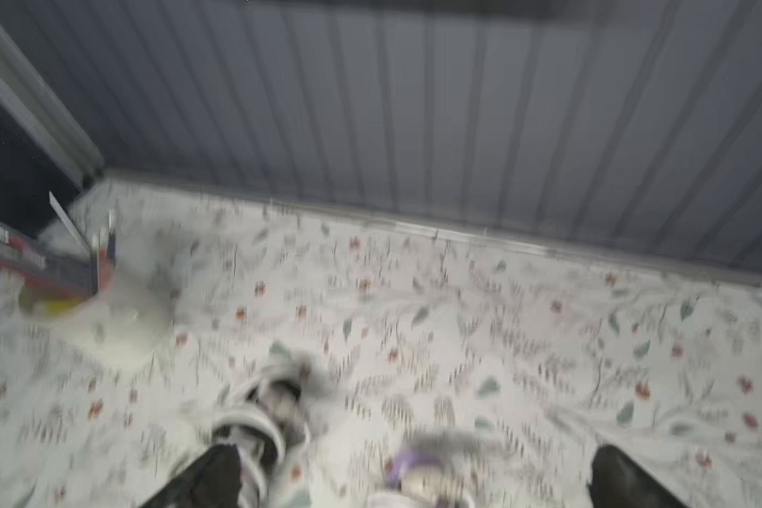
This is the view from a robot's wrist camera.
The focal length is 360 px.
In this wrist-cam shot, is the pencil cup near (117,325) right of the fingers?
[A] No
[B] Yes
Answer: A
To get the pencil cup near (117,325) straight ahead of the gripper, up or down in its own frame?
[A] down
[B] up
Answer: A
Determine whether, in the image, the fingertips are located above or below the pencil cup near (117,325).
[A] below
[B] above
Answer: A
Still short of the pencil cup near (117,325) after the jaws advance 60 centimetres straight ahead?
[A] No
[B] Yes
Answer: A
